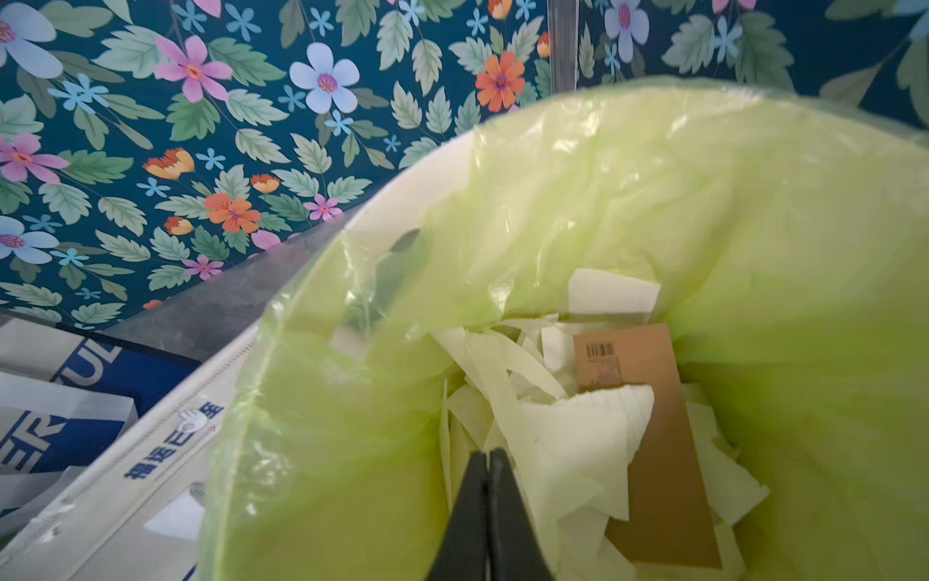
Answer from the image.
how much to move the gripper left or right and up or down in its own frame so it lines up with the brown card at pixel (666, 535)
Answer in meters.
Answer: 0.118 right; 0.141 down
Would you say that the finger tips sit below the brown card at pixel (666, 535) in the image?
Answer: no
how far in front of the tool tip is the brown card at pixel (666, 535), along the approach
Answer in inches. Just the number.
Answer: 2.3
